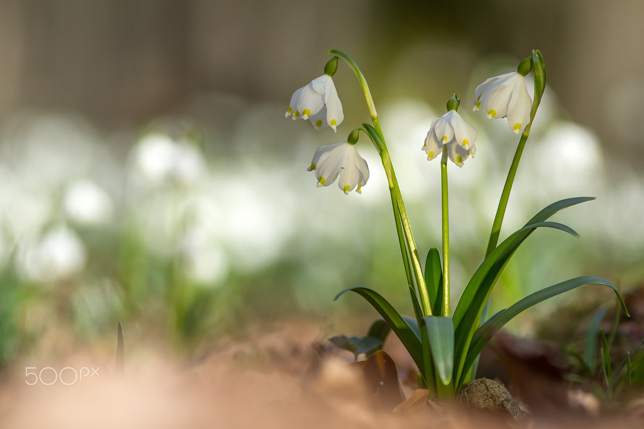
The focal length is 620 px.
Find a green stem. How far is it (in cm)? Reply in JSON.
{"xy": [392, 186], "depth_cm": 32.1}
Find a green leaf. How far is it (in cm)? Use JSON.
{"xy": [491, 277], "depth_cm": 30.2}
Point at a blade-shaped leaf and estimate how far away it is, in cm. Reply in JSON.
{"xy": [527, 304], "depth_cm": 29.3}
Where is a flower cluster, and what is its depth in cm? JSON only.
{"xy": [436, 140], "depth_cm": 29.4}
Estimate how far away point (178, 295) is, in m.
0.427
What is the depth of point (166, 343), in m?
0.411
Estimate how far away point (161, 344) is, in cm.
40.9
